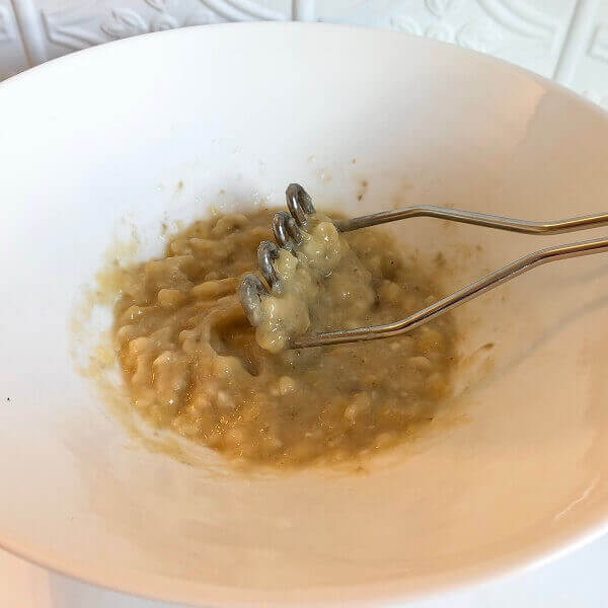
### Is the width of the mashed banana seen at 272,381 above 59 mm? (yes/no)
Yes.

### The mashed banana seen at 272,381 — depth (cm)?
About 42.1 cm.

